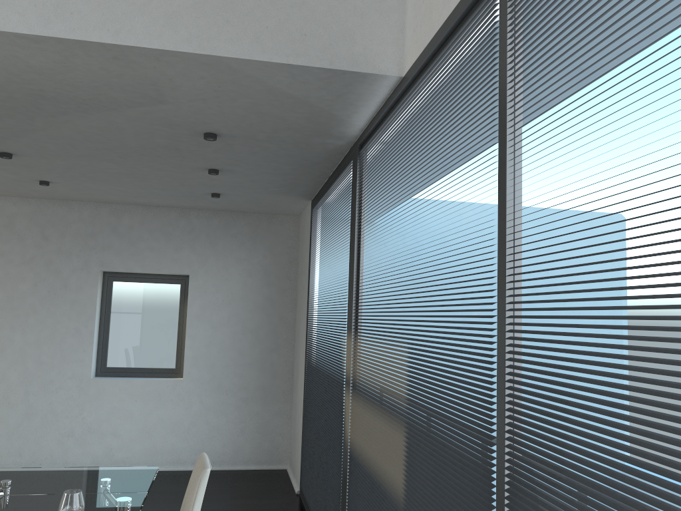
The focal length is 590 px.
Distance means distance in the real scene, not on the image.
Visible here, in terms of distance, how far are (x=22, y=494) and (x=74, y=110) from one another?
2008 millimetres

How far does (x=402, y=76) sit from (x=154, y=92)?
1267mm

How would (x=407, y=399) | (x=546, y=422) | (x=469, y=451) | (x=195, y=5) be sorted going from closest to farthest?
(x=546, y=422)
(x=469, y=451)
(x=407, y=399)
(x=195, y=5)

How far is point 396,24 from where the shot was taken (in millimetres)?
2723

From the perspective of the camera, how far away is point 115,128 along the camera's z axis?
362 centimetres

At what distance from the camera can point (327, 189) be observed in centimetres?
470

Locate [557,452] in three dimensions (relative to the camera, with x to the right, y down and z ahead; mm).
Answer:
(478, 434, 1297)

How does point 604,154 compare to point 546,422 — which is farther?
point 546,422

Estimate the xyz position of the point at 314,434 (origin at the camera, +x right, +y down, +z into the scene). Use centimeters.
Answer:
(-20, 140, 462)

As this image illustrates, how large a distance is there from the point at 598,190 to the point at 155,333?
576 centimetres

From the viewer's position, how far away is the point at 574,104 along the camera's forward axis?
132 centimetres

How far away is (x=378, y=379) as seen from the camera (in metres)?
2.95

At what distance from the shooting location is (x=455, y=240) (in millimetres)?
2043

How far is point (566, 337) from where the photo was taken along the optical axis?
4.27 ft

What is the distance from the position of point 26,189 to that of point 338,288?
11.5 feet

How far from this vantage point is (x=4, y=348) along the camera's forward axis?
582 cm

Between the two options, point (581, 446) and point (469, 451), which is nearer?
point (581, 446)

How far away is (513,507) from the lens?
4.89 ft

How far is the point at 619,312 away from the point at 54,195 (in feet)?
19.0

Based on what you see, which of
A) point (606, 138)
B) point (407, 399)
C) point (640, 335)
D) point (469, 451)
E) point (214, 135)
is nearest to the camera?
point (640, 335)

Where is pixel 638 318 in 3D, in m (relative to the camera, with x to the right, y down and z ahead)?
(0.54, 0.11, 1.07)

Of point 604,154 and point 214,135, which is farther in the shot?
point 214,135

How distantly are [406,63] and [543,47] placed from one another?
128 centimetres
